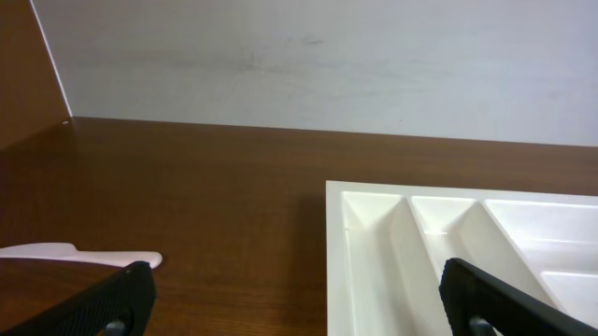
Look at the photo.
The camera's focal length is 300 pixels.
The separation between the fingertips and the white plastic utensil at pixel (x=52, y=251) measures 351 mm.
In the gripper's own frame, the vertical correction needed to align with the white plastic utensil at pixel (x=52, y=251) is 148 mm down.
